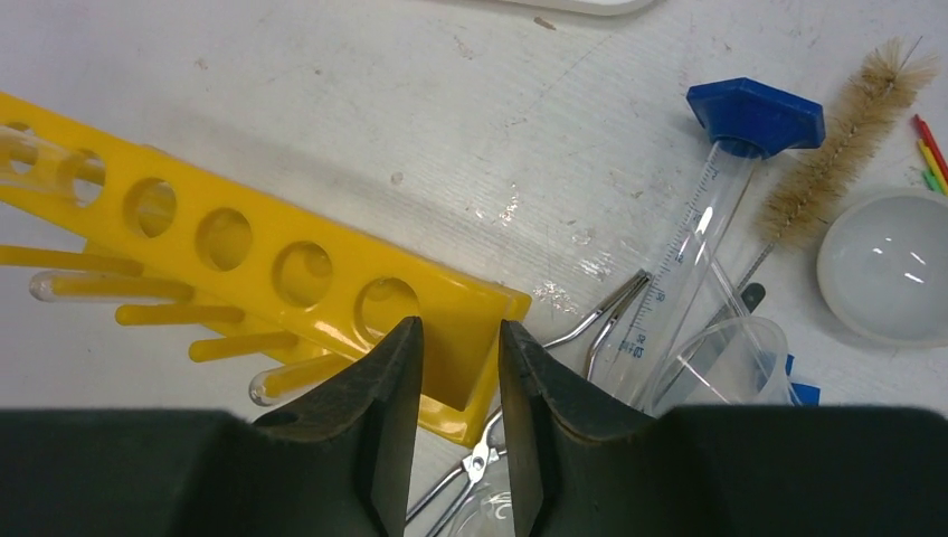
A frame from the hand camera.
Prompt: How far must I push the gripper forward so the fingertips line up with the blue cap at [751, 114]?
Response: around 8.6 cm

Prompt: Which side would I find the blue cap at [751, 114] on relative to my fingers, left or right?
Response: right

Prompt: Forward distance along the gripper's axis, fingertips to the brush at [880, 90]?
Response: around 10.9 cm

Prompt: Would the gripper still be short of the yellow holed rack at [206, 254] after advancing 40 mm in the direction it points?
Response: no

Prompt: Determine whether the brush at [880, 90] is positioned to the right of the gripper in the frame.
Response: yes

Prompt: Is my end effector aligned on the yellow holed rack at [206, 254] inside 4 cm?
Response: no

